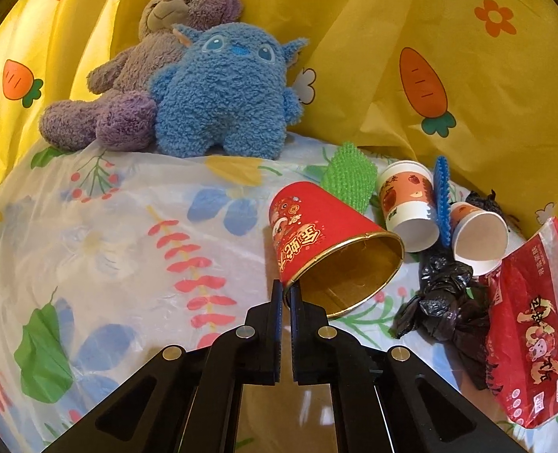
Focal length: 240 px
Operator: What's farther from the viewpoint: the spot at pixel (x=400, y=198) or the spot at pixel (x=199, y=356)?
Robot: the spot at pixel (x=400, y=198)
Operator: Work out how far the spot at pixel (x=419, y=166) is from the spot at pixel (x=431, y=256). (Unit: centimetres)
Robot: ~9.9 cm
Operator: Please verify whether the lens is less than 30 cm from the spot at pixel (x=431, y=256). Answer yes or no.
Robot: yes
Operator: Which one is farther, camera-wise: the spot at pixel (x=456, y=388) or the spot at pixel (x=419, y=166)?
Robot: the spot at pixel (x=419, y=166)
Operator: How far back from the lens is the spot at pixel (x=195, y=322), in centimetres?
Robot: ~13.3 cm
